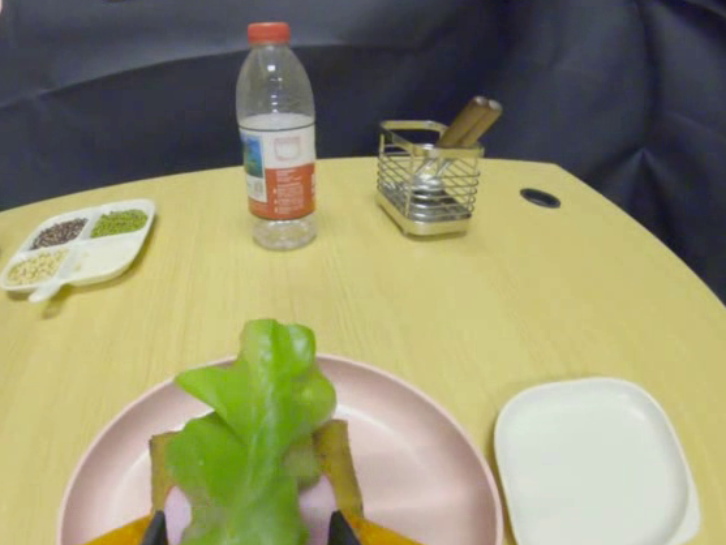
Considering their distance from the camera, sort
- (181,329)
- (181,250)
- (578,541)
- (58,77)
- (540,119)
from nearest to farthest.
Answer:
(578,541) → (181,329) → (181,250) → (58,77) → (540,119)

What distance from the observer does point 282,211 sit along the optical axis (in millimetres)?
358

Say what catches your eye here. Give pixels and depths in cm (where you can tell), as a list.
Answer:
- leafy greens (248, 513)
- round wooden table (548, 291): 36.1 cm
- water bottle (276, 141)
- pink plate (430, 473): 19.1 cm

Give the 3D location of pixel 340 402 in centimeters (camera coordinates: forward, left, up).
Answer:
(22.4, 1.1, -8.2)

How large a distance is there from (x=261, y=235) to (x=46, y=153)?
490mm

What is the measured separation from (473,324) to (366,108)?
537mm

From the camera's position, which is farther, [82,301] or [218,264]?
[218,264]

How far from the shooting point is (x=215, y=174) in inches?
22.46

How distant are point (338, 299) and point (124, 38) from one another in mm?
595

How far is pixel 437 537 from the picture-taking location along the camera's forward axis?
0.161 metres

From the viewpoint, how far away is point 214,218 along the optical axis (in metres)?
0.442

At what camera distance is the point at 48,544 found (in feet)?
0.405

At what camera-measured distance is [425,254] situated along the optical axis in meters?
0.397

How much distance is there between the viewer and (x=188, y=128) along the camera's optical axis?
61.6 cm

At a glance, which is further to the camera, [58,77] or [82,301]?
[58,77]

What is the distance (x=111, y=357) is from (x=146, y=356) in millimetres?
27

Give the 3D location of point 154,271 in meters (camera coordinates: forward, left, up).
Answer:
(0.345, 0.185, 0.005)

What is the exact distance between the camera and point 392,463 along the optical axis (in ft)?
0.643
